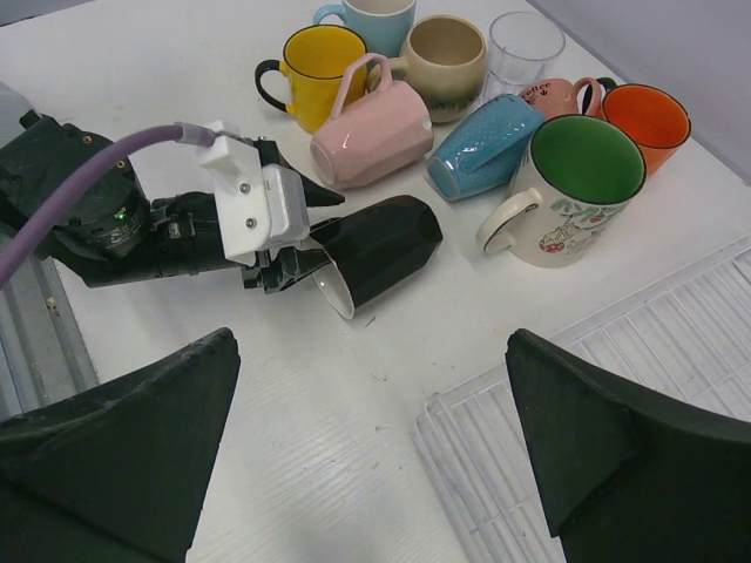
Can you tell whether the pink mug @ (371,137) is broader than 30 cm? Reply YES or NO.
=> NO.
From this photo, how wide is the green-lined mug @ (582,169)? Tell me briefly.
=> Best guess: 9.3 cm.
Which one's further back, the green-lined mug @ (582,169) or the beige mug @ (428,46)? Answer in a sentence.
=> That's the beige mug.
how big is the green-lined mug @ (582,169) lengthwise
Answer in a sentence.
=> I'd say 14.4 cm.
